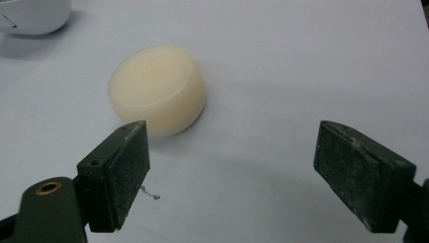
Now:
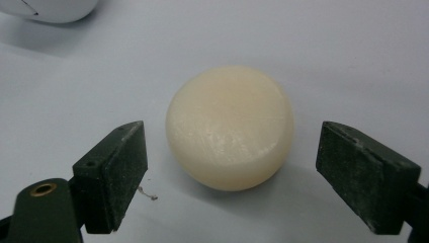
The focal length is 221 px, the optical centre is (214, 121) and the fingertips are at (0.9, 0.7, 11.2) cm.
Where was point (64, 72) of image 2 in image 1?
[39, 72]
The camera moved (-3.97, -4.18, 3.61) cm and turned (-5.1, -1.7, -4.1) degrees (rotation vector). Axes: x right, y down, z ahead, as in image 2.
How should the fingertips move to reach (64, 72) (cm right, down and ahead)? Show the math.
Same point in image 1: (39, 72)
Lens distortion: small
Without the rotation = (39, 72) rotated by (5.1, 1.7, 4.1) degrees = (50, 40)
Shift in y = 40 - 72 = -32 px
Pixels from centre = 40 - 121 = -81 px
Depth = (focal length · move down - pixels from centre · move ahead) / shift = (221 · (-4.18) - (-81) · 3.61) / (-32) = (-923.78 - (-292.41)) / (-32) = -631.37 / (-32) = 19.7 cm
Right of the camera ≈ -13.5 cm
Down from the camera ≈ -4.4 cm
Offset = (right, down, depth) - fingertips = (-13.5, -4.4, 19.7) - (0.9, 0.7, 11.2) = (-14.4, -5.1, 8.5) cm
Between the fingers? no
